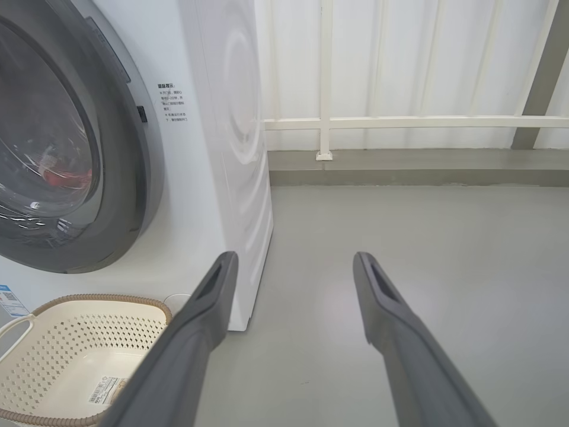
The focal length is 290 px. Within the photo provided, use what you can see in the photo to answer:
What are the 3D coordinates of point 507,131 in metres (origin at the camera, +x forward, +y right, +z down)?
(1.383, 1.057, -0.387)

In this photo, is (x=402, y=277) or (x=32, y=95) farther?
(x=402, y=277)

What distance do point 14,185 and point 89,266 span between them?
221 mm

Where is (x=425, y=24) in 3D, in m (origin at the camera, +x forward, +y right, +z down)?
(1.151, 0.539, -0.726)

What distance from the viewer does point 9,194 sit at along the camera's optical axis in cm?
51.8

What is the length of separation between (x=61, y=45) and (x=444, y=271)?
0.897m

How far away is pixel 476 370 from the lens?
0.535 metres

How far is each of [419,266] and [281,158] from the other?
845mm

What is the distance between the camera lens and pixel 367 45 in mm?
1220

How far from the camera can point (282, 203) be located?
1.195 m

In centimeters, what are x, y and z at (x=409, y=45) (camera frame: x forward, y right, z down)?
(119.2, 49.6, -66.3)

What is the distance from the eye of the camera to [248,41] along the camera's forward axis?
0.639m

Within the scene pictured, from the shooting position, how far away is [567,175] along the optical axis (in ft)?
3.770

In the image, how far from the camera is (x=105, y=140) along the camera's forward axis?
0.371 metres

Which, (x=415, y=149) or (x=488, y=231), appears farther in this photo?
(x=415, y=149)

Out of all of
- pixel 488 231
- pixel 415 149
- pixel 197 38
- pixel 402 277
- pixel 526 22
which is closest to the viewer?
pixel 197 38

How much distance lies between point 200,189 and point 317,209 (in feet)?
2.397

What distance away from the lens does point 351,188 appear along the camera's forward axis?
127.6 cm

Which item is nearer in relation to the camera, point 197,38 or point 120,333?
point 197,38

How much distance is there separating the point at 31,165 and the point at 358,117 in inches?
46.84

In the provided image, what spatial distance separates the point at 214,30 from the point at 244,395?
616mm

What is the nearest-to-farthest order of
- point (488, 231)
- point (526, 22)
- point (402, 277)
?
point (402, 277) < point (488, 231) < point (526, 22)

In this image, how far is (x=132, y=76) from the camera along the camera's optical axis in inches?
14.50
